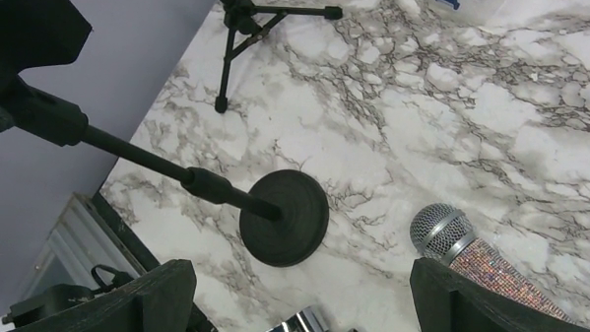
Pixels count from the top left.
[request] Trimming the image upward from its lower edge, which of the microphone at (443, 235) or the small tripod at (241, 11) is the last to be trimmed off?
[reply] The small tripod
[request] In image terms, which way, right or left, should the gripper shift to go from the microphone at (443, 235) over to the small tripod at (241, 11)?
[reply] Left
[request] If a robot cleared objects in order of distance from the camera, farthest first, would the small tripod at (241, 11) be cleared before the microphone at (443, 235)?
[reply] Yes
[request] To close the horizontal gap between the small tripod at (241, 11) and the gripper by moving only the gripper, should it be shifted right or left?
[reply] Left
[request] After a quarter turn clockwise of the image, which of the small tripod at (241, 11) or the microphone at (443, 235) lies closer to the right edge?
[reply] The small tripod
